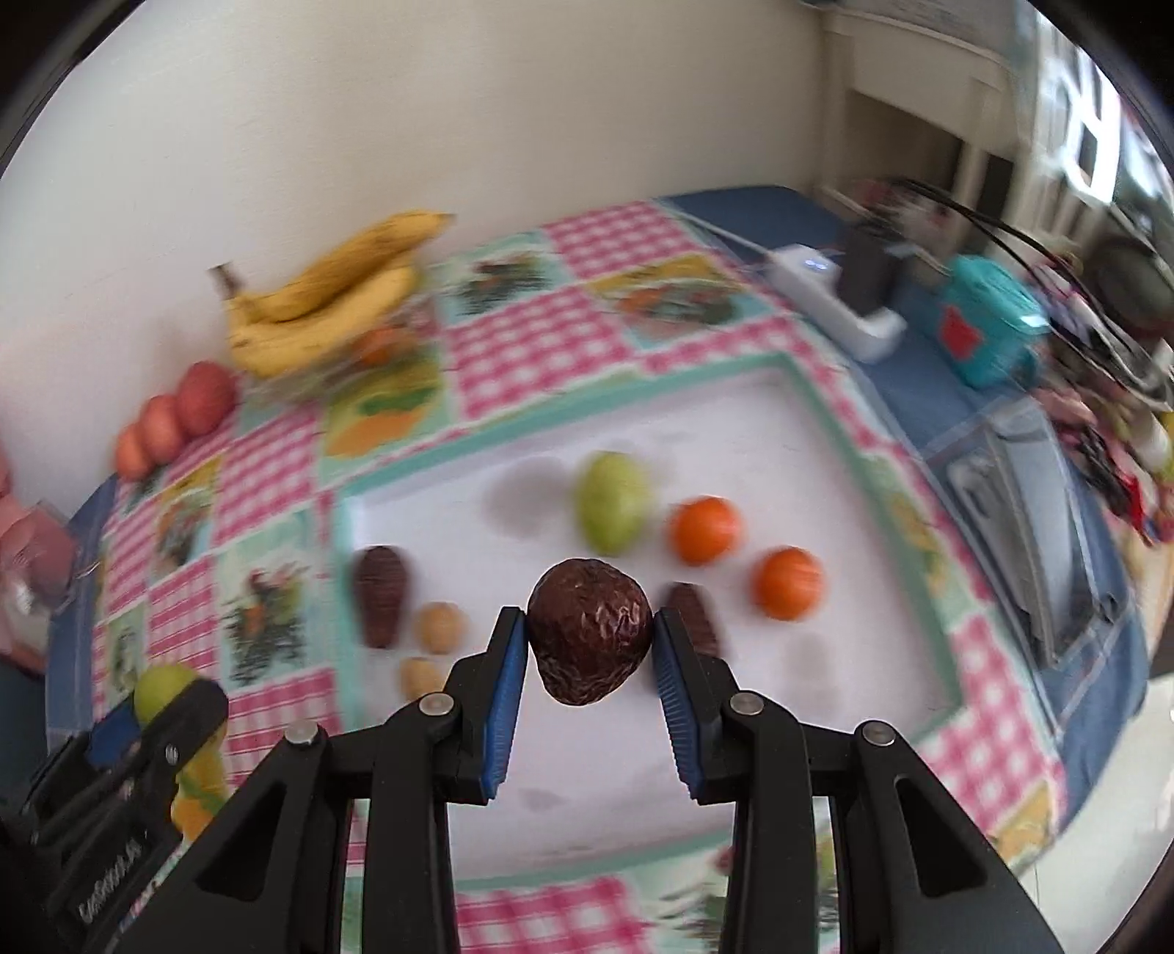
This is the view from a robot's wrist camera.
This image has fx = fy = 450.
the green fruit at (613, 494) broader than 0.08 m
No
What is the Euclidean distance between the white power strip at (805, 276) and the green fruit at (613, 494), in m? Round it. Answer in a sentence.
My estimate is 0.25 m.
